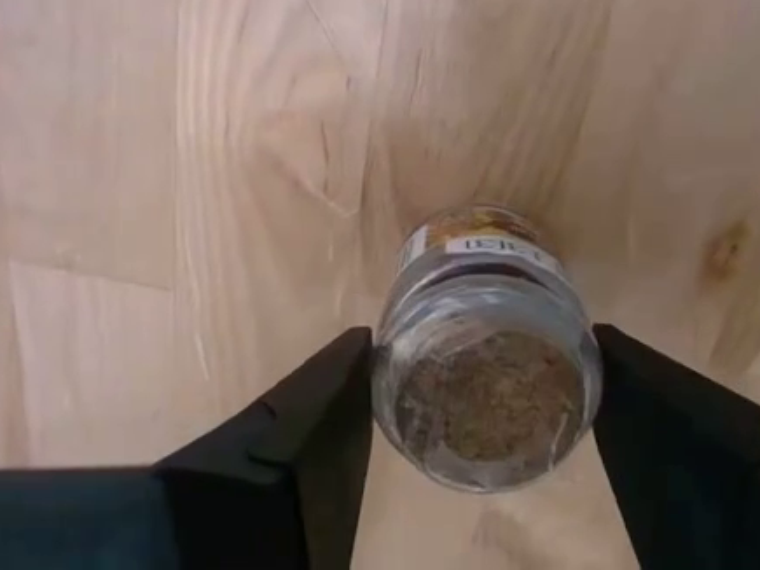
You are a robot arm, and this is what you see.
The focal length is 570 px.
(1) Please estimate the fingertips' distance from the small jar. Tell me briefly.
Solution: The small jar is 2.1 cm away.
